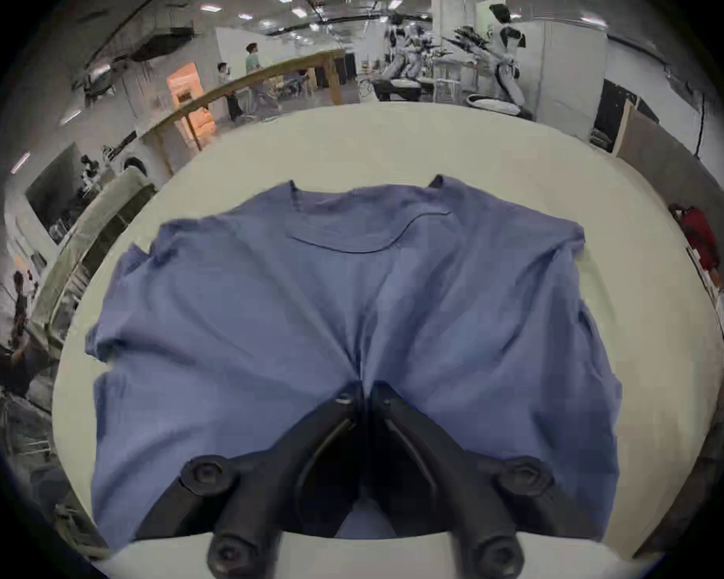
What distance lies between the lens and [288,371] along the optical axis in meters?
0.12

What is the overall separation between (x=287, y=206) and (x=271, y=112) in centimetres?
563.0

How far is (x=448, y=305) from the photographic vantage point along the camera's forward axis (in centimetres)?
13.2

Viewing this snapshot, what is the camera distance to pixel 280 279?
0.502 ft

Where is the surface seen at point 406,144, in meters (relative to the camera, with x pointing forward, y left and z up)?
(0.307, -0.072, 0.236)

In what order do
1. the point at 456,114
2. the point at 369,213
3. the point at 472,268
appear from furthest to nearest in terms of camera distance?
the point at 456,114, the point at 369,213, the point at 472,268

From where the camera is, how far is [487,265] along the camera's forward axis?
0.471ft

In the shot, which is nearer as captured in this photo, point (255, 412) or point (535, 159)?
point (255, 412)

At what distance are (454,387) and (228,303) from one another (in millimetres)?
165

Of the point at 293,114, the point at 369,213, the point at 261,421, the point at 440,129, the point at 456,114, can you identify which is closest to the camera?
the point at 261,421

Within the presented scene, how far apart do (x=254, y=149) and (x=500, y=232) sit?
0.52 meters

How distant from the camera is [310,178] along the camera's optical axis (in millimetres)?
264

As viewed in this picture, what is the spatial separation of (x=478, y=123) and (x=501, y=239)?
49.5 centimetres

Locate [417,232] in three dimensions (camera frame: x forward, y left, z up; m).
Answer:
(0.160, -0.041, 0.043)

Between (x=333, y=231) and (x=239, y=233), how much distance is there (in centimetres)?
9.0

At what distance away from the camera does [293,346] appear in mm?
129

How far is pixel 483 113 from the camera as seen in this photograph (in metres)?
0.51

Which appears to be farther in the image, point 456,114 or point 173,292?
point 456,114

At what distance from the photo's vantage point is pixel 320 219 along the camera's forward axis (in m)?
0.18

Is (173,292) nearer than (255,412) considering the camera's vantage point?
No

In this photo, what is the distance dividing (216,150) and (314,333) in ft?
2.48

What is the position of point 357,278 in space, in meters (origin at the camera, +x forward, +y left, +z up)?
(0.149, 0.003, 0.007)

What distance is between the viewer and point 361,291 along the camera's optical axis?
0.470 feet
